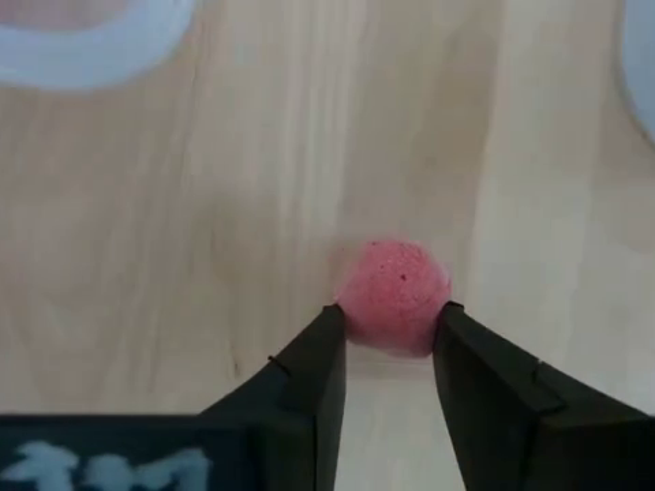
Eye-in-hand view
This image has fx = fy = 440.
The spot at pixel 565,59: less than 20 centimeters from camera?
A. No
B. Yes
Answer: B. Yes
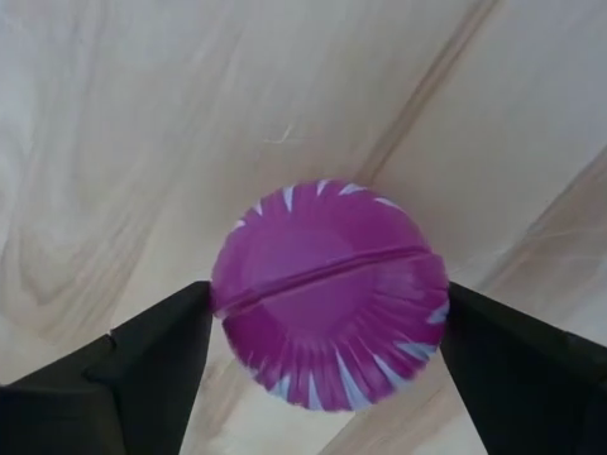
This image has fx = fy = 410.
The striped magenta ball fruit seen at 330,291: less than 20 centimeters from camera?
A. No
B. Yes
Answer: B. Yes
